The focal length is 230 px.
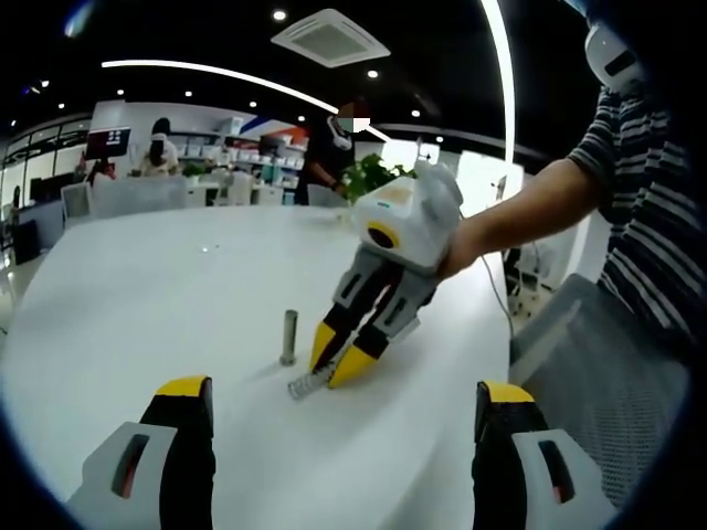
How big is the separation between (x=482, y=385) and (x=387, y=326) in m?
0.103

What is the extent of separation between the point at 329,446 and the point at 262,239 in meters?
0.555

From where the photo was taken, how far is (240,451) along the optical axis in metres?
0.116

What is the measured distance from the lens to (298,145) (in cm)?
455.8

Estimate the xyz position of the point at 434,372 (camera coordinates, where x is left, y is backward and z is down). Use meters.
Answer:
(-0.099, -0.235, 0.112)

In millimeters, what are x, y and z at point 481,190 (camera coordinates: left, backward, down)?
(-2649, -3885, -1659)

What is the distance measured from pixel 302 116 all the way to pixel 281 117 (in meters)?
0.489

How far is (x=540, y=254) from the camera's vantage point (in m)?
2.697

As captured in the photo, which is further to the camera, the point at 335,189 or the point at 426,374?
the point at 335,189

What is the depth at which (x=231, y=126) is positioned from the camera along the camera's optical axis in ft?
12.114

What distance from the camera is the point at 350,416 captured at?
16.9 centimetres

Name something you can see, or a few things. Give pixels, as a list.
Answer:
- grey mesh chair (597, 377)
- ceiling vent (329, 36)

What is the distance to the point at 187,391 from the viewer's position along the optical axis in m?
0.071

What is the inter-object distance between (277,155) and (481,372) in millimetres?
4177

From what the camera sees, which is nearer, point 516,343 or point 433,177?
point 433,177

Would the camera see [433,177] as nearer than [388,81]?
Yes

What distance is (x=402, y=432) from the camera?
158 millimetres

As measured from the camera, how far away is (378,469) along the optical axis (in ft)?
0.405
